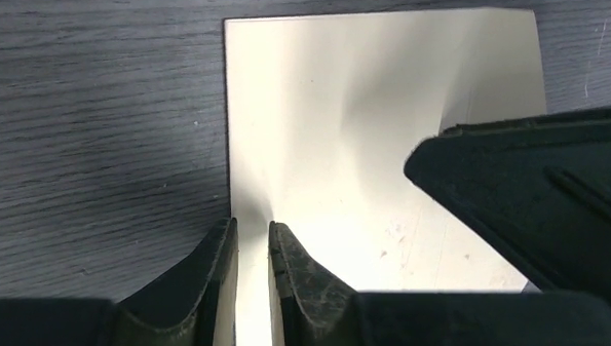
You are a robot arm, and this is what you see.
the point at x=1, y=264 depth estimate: 111 mm
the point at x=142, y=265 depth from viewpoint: 135 mm
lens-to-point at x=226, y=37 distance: 125 mm
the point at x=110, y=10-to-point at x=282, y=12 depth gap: 26 mm
